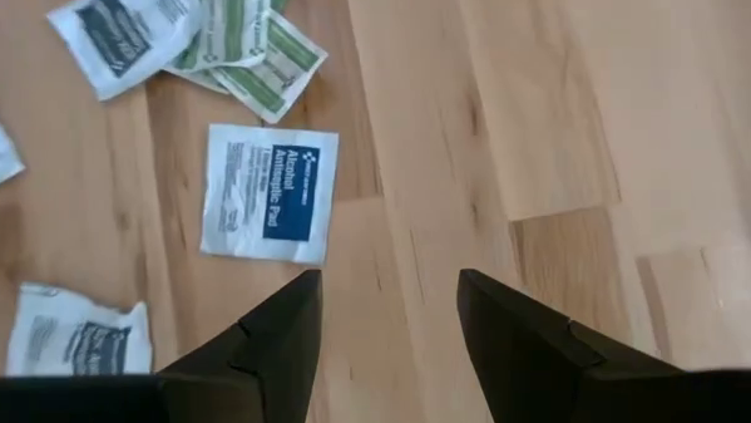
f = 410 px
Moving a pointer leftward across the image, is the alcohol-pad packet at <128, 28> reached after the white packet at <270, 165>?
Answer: Yes.
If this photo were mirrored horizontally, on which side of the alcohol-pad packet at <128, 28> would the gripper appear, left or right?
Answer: Left.
